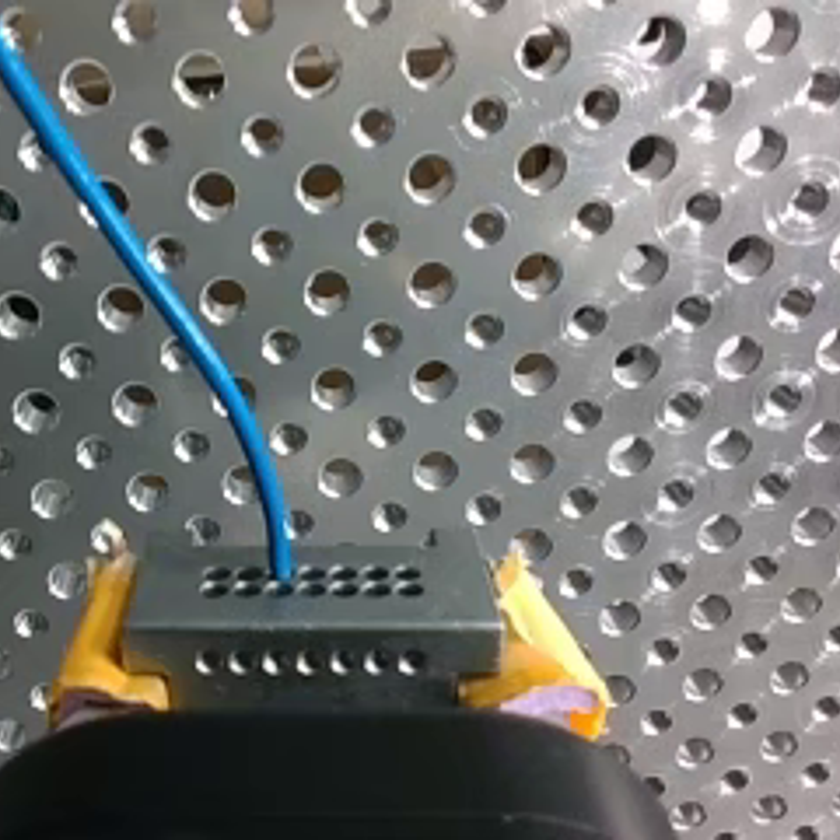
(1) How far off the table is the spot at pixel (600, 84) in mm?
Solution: 0 mm
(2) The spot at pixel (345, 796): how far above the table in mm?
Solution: 138 mm
